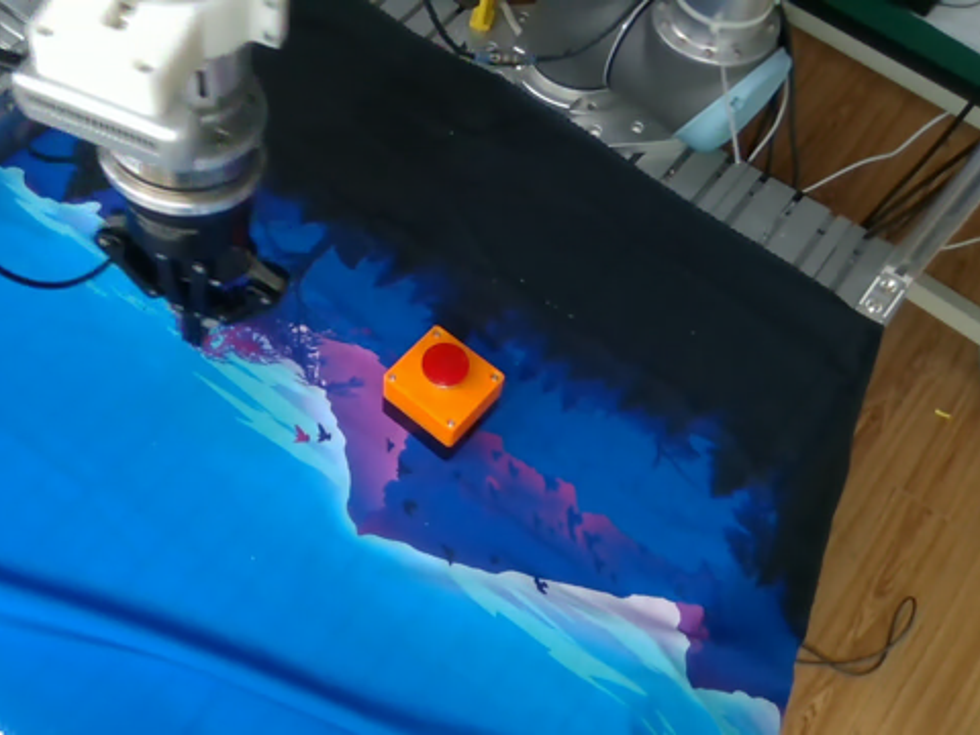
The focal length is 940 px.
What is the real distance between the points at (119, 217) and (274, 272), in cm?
10.5
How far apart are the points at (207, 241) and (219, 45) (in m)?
0.131
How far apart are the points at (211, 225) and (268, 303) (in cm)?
7.6
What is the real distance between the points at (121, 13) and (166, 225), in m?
0.133
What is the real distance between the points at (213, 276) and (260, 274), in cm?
3.1
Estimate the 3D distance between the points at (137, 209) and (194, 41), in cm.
12.6
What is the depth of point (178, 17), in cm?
40.7
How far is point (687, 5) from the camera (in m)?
0.806
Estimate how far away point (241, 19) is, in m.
0.429
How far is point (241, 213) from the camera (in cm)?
53.7
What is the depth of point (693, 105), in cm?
87.0
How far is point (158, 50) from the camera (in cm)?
42.1
